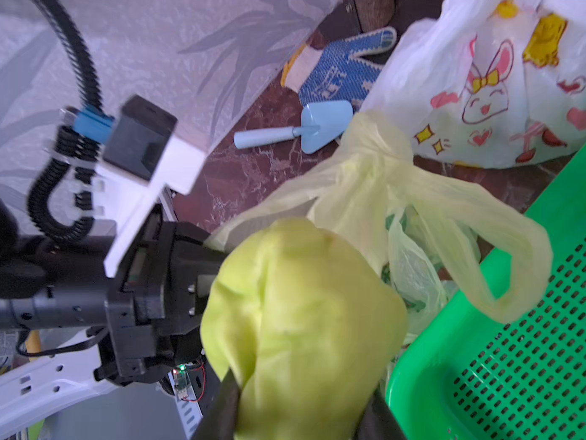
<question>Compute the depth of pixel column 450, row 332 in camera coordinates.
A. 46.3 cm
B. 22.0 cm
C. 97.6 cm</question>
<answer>B.</answer>
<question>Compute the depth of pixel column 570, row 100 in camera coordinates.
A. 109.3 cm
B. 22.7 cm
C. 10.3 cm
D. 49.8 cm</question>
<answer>B.</answer>
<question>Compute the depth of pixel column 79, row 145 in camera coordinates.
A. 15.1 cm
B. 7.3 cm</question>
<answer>A.</answer>
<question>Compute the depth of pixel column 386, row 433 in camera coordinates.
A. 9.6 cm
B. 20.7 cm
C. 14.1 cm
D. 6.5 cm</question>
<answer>D.</answer>
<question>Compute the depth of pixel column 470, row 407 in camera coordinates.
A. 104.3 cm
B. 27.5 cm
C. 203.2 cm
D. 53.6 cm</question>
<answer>B.</answer>
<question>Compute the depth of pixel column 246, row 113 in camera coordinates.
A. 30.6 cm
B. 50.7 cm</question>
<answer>B.</answer>
